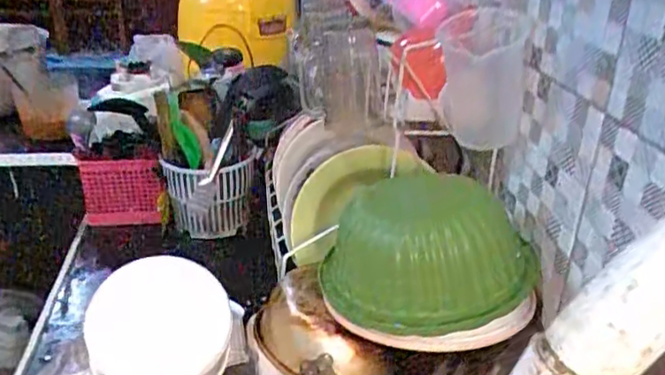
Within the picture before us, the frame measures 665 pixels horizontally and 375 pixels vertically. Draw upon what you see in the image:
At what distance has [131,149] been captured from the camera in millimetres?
1252

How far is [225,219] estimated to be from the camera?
113.5 centimetres

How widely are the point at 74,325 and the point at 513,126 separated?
68.2 cm

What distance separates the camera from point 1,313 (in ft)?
4.623

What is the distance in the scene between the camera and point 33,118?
135.6cm

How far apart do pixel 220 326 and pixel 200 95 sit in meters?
0.577

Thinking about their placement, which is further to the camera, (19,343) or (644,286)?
(19,343)

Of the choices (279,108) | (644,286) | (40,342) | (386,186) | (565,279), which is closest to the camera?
(644,286)

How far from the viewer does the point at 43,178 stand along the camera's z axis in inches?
50.31

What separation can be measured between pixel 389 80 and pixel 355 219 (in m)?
0.207

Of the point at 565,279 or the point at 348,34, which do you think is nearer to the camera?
the point at 565,279

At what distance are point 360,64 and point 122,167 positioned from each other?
58.3 cm

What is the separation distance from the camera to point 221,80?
1107mm

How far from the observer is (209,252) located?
48.98 inches

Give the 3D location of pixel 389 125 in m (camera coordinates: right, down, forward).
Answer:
(0.073, -0.080, 0.780)

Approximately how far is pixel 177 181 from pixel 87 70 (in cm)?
87.7

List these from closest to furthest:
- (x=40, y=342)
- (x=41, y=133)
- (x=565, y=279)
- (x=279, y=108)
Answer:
(x=565, y=279)
(x=40, y=342)
(x=279, y=108)
(x=41, y=133)

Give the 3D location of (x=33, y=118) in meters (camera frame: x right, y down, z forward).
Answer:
(-0.664, -0.152, 1.356)

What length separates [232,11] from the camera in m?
1.455

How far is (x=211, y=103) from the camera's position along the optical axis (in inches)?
44.67

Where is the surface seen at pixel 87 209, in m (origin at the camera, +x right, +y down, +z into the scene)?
(-0.471, 0.042, 1.176)

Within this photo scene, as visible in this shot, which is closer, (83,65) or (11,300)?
(11,300)

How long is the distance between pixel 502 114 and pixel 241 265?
2.353ft
